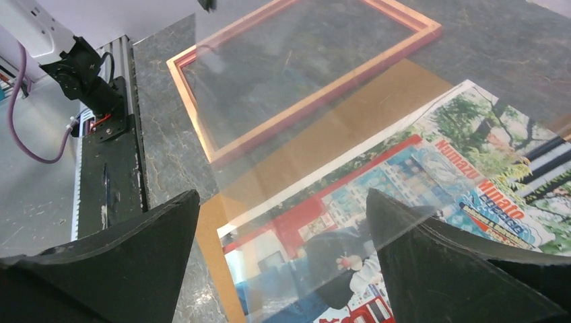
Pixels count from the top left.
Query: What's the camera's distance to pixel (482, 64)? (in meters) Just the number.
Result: 0.431
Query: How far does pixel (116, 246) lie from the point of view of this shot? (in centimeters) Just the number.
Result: 7.8
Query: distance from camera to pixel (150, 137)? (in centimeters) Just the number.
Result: 54.9
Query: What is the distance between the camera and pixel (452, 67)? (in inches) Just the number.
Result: 17.5
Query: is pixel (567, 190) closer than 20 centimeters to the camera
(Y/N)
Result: N
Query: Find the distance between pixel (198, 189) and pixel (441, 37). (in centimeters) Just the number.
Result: 47.0
